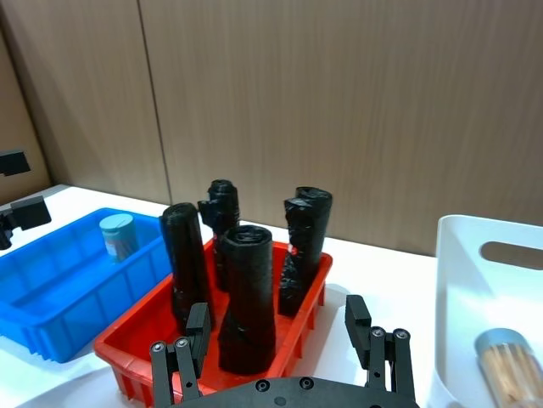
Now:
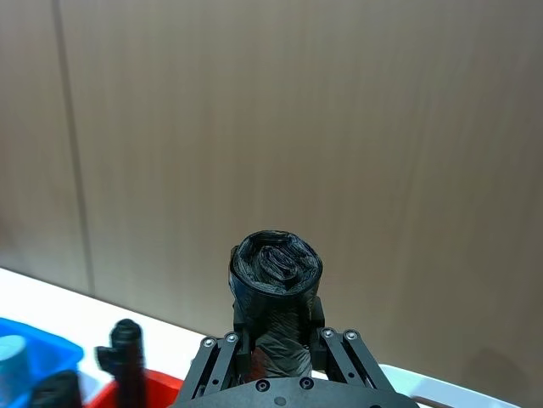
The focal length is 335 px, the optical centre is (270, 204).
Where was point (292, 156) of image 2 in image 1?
[360, 29]
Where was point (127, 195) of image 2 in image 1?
[200, 99]
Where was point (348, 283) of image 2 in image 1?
[418, 153]
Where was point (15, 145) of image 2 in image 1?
[96, 69]
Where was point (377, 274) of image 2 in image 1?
[448, 140]
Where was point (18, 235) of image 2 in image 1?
[103, 157]
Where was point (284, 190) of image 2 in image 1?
[353, 66]
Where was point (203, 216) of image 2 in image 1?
[273, 107]
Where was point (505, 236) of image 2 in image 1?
out of view
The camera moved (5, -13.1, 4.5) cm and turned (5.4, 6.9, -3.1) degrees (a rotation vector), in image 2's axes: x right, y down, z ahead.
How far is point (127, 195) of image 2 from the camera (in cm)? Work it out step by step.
Match in image 1: (200, 99)
Lens distortion: small
Without the rotation = (200, 99) rotated by (-5.4, -6.9, 3.1) degrees = (164, 125)
Disparity in y = 125 - 195 = -70 px
Pixels from centre = 125 - 204 = -79 px
Depth = (focal length · move down - pixels from centre · move ahead) / disparity = (335 · (-13.1) - (-79) · 4.5) / (-70) = (-4388.5 - (-355.5)) / (-70) = -4033 / (-70) = 57.6 cm
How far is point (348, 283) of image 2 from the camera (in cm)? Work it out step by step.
Match in image 1: (418, 153)
Lens distortion: small
Without the rotation = (418, 153) rotated by (-5.4, -6.9, 3.1) degrees = (373, 193)
Disparity in y = 193 - 283 = -90 px
Pixels from centre = 193 - 204 = -11 px
Depth = (focal length · move down - pixels from centre · move ahead) / disparity = (335 · (-13.1) - (-11) · 4.5) / (-90) = (-4388.5 - (-49.5)) / (-90) = -4339 / (-90) = 48.2 cm
